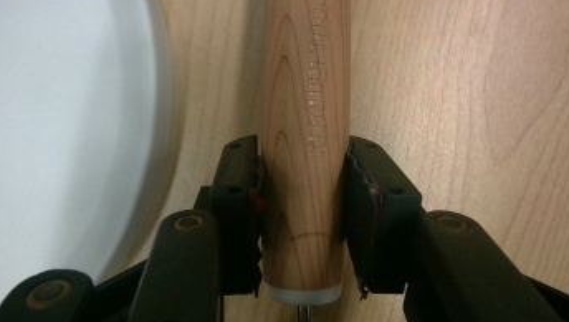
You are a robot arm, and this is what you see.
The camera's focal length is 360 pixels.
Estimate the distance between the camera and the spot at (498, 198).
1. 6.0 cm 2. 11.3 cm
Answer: 2. 11.3 cm
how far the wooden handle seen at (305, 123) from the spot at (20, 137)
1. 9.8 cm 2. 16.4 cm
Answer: 1. 9.8 cm
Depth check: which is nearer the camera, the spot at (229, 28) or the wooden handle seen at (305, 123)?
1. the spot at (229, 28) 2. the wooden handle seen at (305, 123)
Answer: 2. the wooden handle seen at (305, 123)
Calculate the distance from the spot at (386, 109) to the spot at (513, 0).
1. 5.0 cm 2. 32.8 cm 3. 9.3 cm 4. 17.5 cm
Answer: 1. 5.0 cm
